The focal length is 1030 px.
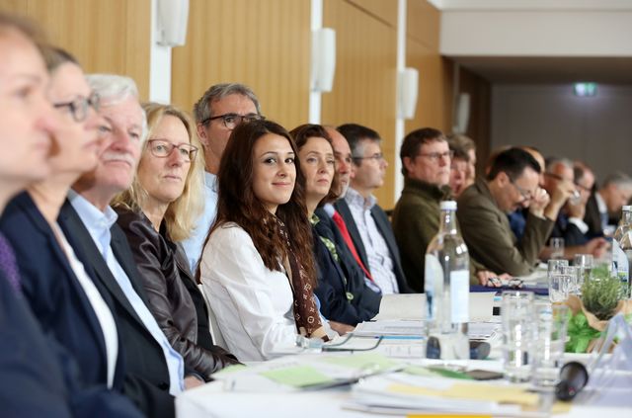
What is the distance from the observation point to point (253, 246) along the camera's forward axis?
10.5 ft

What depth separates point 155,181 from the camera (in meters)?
2.97

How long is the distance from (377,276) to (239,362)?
2.13 metres

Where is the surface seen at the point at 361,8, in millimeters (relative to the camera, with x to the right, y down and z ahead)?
(431, -1881, 9664)

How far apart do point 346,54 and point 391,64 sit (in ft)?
5.72

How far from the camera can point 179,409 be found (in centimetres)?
198

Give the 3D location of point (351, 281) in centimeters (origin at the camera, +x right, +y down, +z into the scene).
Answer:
(15, 30, 429)

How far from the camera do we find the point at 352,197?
523 cm

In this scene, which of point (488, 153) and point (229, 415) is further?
point (488, 153)

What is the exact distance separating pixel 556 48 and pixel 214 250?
9912 millimetres

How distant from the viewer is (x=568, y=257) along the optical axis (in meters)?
7.53

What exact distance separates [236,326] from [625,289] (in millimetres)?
1294

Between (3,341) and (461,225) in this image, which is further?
(461,225)

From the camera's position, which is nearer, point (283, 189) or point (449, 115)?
point (283, 189)

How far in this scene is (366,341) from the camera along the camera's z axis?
2695 millimetres

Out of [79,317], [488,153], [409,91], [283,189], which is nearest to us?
[79,317]

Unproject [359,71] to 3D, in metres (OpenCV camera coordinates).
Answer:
(0.42, -1.30, 9.79)

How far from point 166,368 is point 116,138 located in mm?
559

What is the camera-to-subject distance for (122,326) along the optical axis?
2371 mm

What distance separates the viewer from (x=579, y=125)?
17.5m

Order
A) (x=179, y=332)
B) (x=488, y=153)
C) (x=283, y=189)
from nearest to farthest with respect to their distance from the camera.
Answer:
(x=179, y=332), (x=283, y=189), (x=488, y=153)

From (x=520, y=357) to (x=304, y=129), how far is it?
7.74ft

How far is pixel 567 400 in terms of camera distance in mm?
1984
